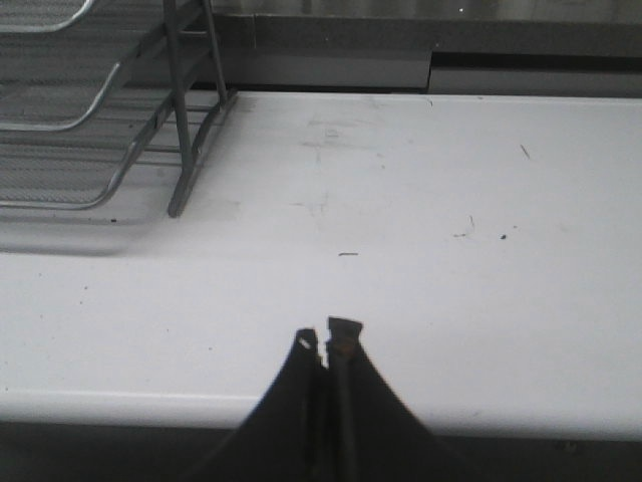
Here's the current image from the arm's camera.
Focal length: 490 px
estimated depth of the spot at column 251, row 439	7.1 centimetres.
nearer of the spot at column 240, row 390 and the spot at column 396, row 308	The spot at column 240, row 390.
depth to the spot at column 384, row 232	41.3 centimetres.
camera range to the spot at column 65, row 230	40.8 centimetres.
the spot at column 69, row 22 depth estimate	31.4 centimetres.
